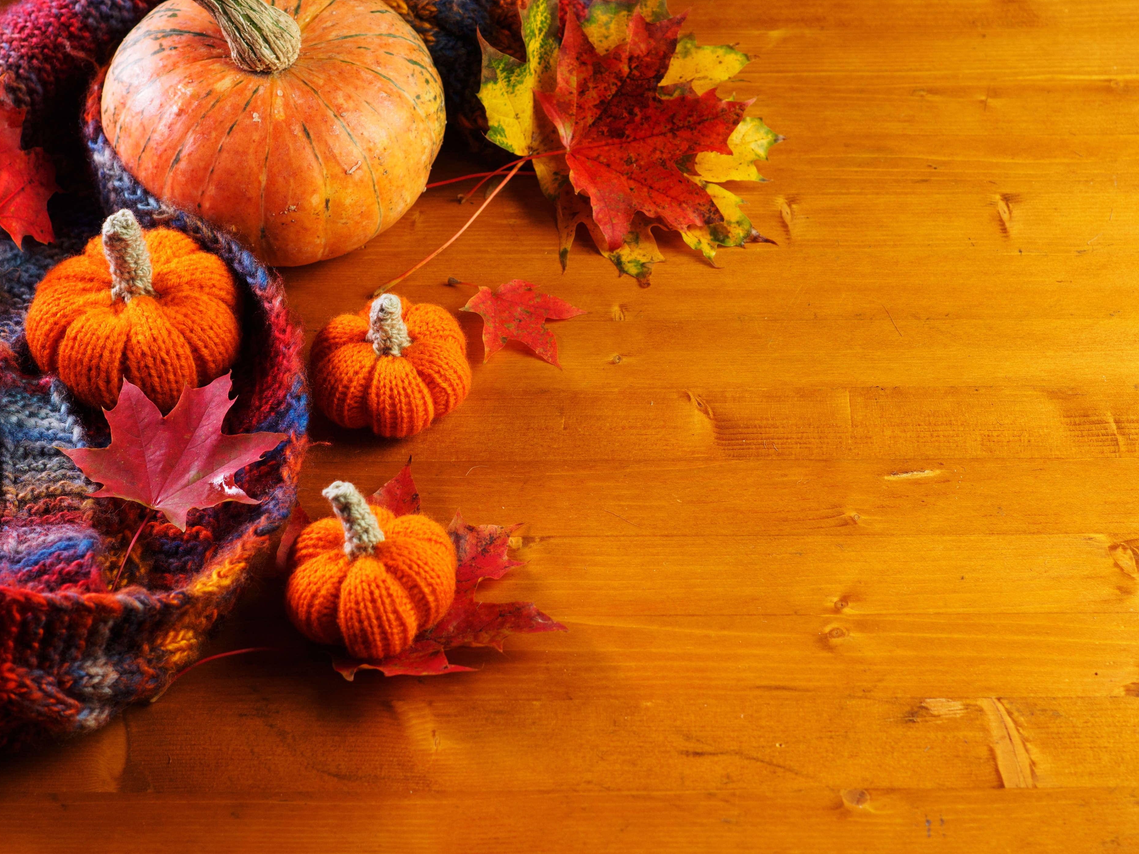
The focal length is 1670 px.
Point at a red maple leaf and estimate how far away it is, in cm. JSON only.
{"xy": [636, 129], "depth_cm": 87.8}
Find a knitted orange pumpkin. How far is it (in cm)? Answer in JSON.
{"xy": [135, 316], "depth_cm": 74.3}
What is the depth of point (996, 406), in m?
0.828
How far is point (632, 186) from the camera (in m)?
0.872
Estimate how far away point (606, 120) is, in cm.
88.0
